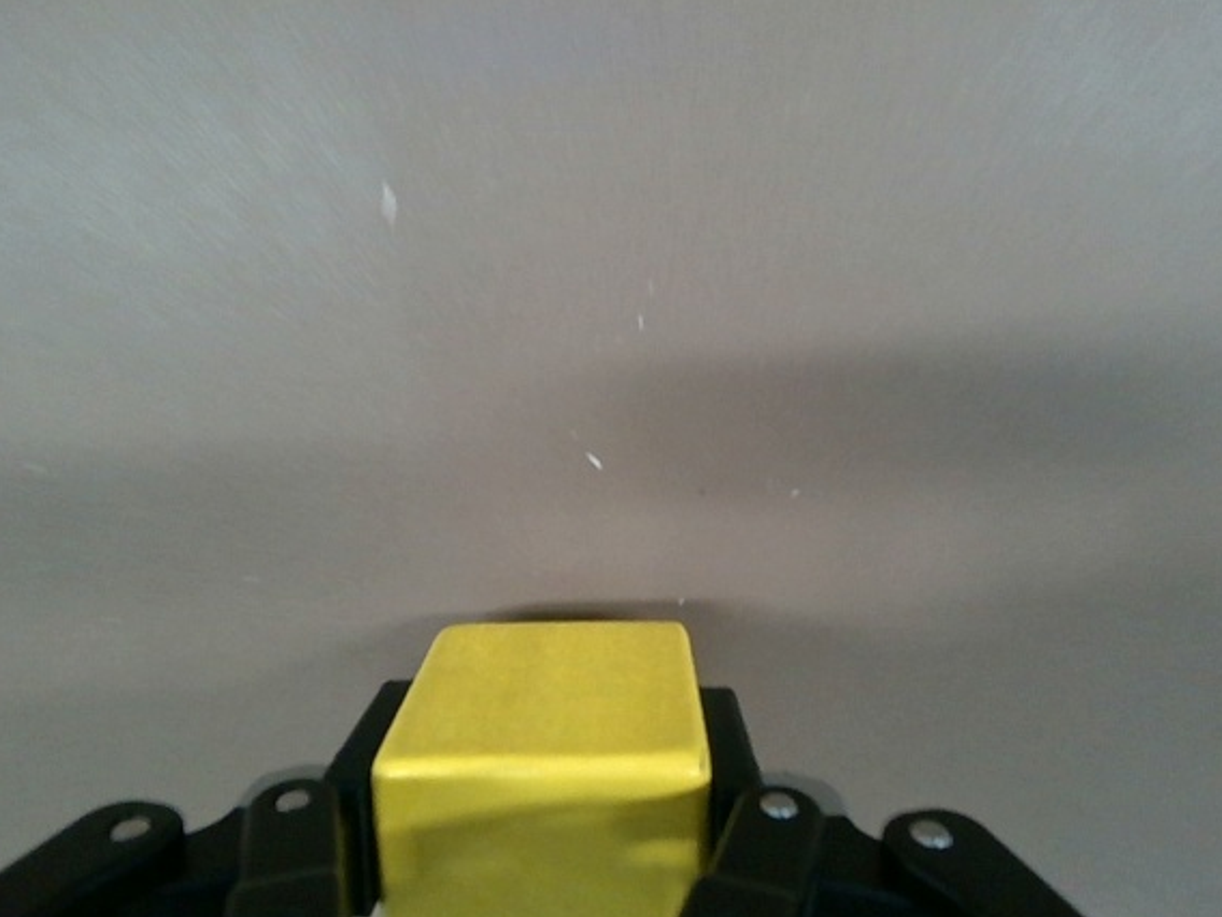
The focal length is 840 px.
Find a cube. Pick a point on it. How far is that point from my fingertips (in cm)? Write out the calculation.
Where the fingertips would meet: pixel (563, 732), depth ≈ 16.4 cm
Cube: pixel (545, 771), depth ≈ 12.2 cm
Forward = object depth - fingertip depth = 12.2 - 16.4 = -4.2 cm
Right of the fingertips ≈ 0.0 cm
Down from the fingertips ≈ -1.0 cm
Total distance = √(forward² + right² + down²) = √((-4.2)² + 0.0² + (-1.0)²) = 4.3 cm
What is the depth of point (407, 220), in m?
0.171
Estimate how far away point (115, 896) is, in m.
0.099
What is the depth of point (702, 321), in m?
0.174
